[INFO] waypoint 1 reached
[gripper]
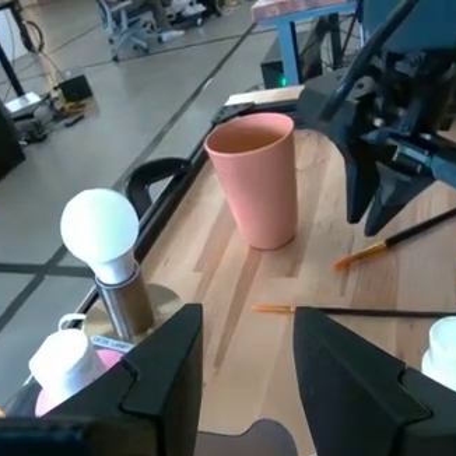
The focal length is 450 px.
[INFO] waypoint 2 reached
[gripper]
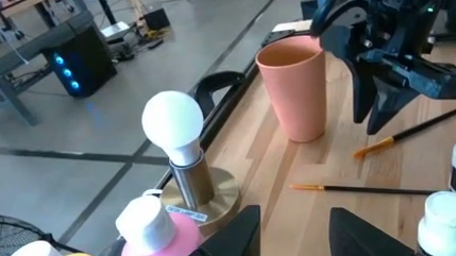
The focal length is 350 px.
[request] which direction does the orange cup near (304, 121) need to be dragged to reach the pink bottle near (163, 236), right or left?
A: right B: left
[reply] B
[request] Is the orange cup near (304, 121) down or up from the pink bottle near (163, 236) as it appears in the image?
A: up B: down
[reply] A
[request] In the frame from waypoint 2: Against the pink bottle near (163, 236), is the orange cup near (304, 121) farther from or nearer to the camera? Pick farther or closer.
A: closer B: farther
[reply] B
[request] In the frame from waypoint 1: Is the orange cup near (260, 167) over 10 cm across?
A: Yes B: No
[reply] B
